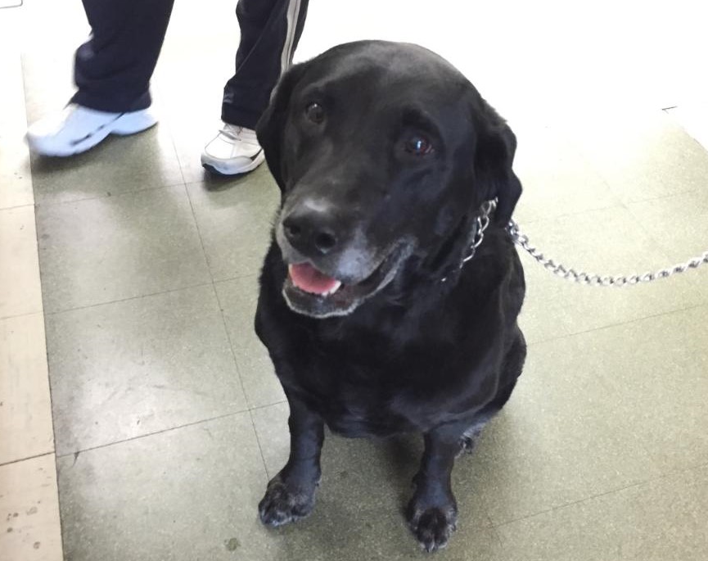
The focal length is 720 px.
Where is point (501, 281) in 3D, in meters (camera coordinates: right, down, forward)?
(0.26, 0.00, 1.29)

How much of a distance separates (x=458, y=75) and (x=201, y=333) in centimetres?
106

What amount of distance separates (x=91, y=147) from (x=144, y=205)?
1.09ft

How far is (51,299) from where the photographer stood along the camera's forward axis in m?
1.91

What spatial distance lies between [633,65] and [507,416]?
1.85 meters

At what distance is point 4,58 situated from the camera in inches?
104

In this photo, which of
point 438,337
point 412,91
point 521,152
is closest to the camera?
point 412,91

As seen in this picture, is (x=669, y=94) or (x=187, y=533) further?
(x=669, y=94)

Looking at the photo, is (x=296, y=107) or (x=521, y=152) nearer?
(x=296, y=107)

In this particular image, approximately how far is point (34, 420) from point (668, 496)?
1.46 m

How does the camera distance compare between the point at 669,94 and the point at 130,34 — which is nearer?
the point at 130,34

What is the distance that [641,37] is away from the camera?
10.2 ft

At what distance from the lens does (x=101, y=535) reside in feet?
4.90

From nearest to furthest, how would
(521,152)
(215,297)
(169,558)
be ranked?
(169,558), (215,297), (521,152)

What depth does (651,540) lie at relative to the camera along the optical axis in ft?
5.11

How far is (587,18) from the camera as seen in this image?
10.6ft

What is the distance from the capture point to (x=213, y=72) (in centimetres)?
269

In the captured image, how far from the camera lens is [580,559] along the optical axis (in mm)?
1523

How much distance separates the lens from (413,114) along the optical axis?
3.31 feet

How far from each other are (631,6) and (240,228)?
231 cm

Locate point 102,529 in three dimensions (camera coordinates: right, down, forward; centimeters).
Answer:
(-53, 52, 150)

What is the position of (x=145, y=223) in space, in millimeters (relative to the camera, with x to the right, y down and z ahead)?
(-620, -168, 2131)

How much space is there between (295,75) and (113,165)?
1.33m
